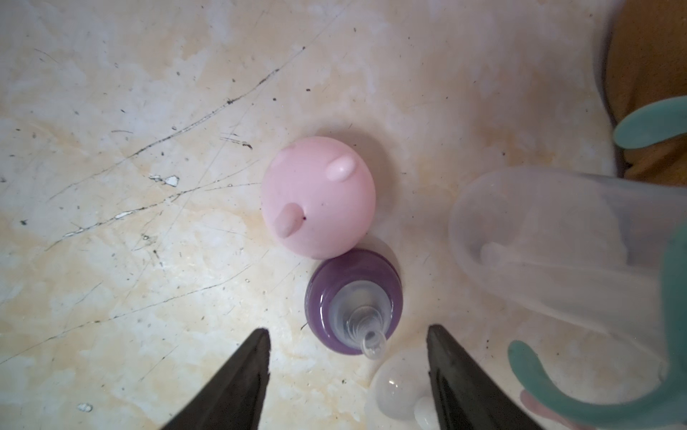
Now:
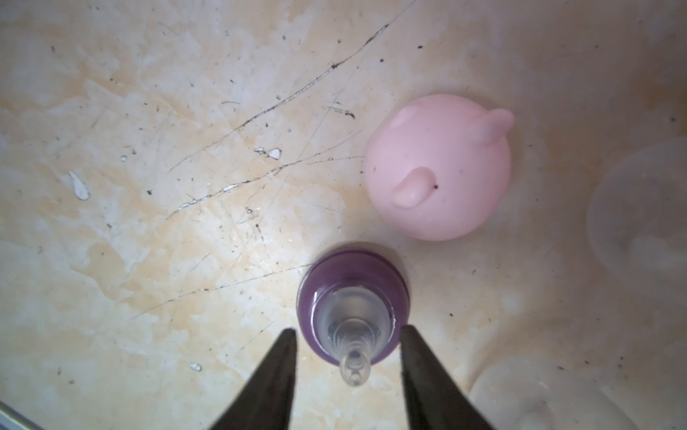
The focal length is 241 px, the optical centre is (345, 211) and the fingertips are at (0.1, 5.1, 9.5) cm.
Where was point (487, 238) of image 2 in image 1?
[375, 250]
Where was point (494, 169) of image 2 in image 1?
[352, 201]
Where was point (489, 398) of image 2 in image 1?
[387, 390]
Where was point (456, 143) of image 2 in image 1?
[316, 182]
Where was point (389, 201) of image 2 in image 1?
[275, 228]
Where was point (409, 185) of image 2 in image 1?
[281, 218]
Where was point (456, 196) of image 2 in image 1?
[322, 224]
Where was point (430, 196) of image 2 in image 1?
[301, 226]
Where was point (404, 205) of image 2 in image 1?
[281, 235]
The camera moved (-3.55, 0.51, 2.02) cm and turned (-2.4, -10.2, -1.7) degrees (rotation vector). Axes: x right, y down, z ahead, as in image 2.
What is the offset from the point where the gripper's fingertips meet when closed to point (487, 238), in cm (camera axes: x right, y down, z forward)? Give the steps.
In image 1: (375, 250)
Lens distortion: small
Corrected for the turn = (375, 250) rotated by (2.4, 10.2, 1.7) degrees = (419, 243)
Shift in x = 419 - 487 = -68 px
Pixels from centre = 419 - 345 = 74 px
Depth = (focal length * move right - pixels from centre * move ahead) / shift = (241 * (-3.55) - 74 * 2.02) / (-68) = (-855.55 - 149.48) / (-68) = -1005.03 / (-68) = 14.8 cm
Right of the camera ~ 8.7 cm
Down from the camera ~ 1.5 cm
Offset = (right, down, depth) - fingertips = (8.7, 1.5, 14.8) - (0.1, 5.1, 9.5) = (8.6, -3.6, 5.3) cm
Would closing now pinch that exact spot? no
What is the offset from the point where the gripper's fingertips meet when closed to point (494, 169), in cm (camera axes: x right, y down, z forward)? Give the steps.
In image 1: (352, 201)
Lens distortion: small
Corrected for the turn = (352, 201) rotated by (2.4, 10.2, 1.7) degrees = (396, 191)
Shift in x = 396 - 494 = -98 px
Pixels from centre = 396 - 345 = 51 px
Depth = (focal length * move right - pixels from centre * move ahead) / shift = (241 * (-3.55) - 51 * 2.02) / (-98) = (-855.55 - 103.02) / (-98) = -958.57 / (-98) = 9.8 cm
Right of the camera = (x - centre x) * depth / focal length = (494 - 345) * 9.8 / 241 = 6.1 cm
Down from the camera = (y - centre y) * depth / focal length = (169 - 211) * 9.8 / 241 = -1.7 cm
Offset = (right, down, depth) - fingertips = (6.1, -1.7, 9.8) - (0.1, 5.1, 9.5) = (6.0, -6.8, 0.3) cm
Would closing now pinch that exact spot? no
